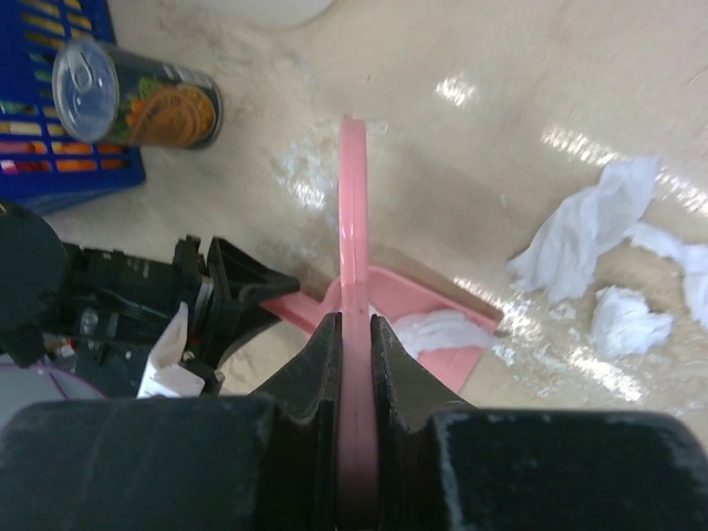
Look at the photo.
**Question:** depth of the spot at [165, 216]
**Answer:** Approximately 462 mm.

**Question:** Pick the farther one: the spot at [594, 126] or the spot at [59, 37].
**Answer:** The spot at [59, 37] is deeper.

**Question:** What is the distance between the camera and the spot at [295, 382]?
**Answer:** I'd say 89 mm.

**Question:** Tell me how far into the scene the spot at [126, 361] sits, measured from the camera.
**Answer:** The spot at [126, 361] sits about 526 mm away.

